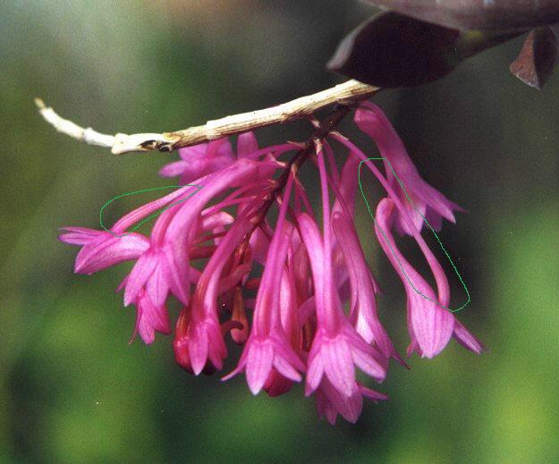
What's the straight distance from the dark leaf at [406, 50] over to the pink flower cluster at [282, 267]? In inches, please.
About 1.5 inches apart.
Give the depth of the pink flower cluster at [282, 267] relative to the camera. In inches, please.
That's 6.3 inches.
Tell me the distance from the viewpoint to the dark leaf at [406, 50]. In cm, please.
I'd estimate 14.1 centimeters.
